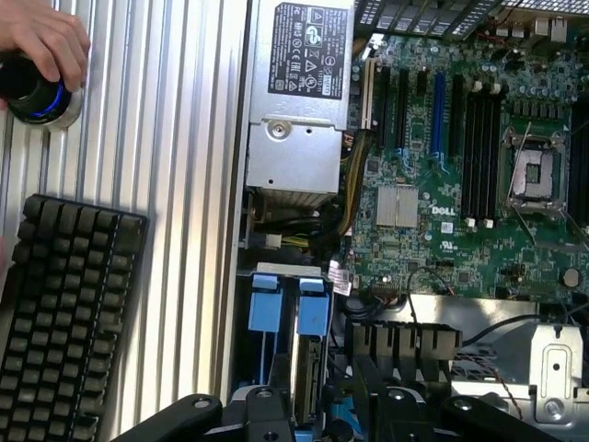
The image puts the spot at (493, 110) at a depth of 15.6 inches.
The image puts the spot at (125, 77) at a depth of 15.9 inches.
The image puts the spot at (550, 194) at a depth of 15.7 inches.
The image puts the spot at (127, 194) at a depth of 15.7 inches.
The image puts the spot at (452, 98) at a depth of 15.6 inches.
The image puts the spot at (103, 331) at a depth of 14.6 inches.
Measured from the camera, the spot at (55, 142) is 15.5 inches away.
